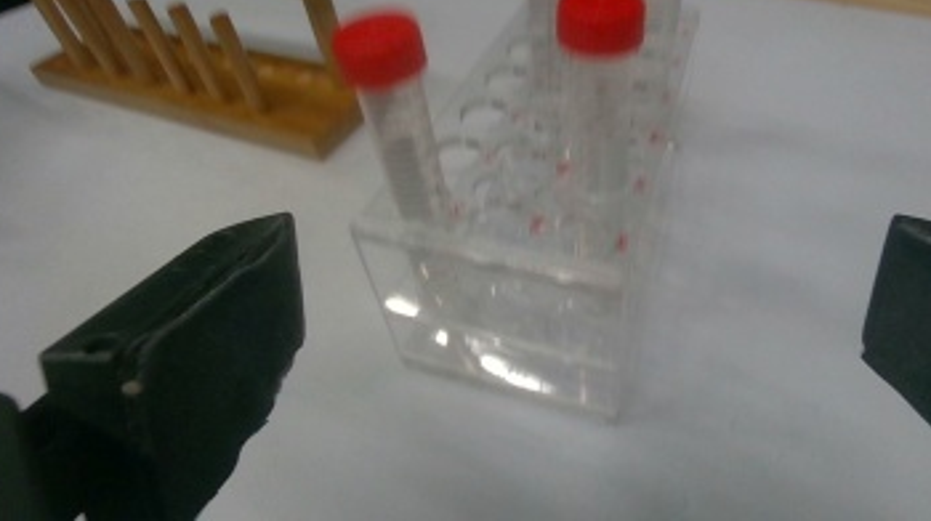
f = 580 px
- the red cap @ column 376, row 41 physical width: 1.9 cm
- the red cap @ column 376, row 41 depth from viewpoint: 12.9 cm
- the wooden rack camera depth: 32.6 cm
